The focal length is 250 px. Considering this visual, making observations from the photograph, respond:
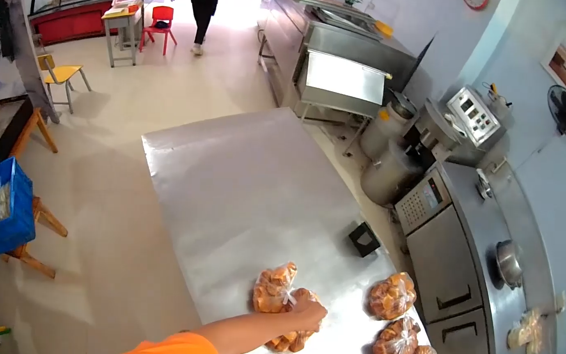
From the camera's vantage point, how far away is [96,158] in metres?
1.582

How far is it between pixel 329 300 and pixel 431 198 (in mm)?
1280

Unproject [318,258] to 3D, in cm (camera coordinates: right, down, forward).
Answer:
(14.0, 30.8, 93.4)

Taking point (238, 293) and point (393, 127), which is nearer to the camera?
point (238, 293)

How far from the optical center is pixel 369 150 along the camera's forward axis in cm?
224.2

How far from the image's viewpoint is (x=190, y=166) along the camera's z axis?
98.4cm

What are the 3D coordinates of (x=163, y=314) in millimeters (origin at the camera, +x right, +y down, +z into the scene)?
(-760, 907, 1353)

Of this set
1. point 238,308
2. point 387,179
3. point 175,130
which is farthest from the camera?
point 387,179

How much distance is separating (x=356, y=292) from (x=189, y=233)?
0.672 metres

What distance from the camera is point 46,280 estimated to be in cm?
82.5

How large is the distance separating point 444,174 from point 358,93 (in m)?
0.938

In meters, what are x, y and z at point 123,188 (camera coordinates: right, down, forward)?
(-1.184, 0.073, 1.620)

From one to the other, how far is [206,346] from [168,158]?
83.6cm

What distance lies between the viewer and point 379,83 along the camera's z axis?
191.9 cm

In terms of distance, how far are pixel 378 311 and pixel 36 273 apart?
1.685 meters

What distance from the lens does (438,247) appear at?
1517 mm

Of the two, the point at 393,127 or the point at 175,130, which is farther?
the point at 393,127

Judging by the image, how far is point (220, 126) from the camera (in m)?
1.166

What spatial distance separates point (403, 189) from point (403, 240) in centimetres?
45.3

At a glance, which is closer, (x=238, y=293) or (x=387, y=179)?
(x=238, y=293)

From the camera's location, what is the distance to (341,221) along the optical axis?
106.5 cm

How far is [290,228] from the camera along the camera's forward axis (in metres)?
0.977

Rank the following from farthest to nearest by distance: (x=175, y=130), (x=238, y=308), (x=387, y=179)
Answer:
(x=387, y=179) > (x=175, y=130) > (x=238, y=308)
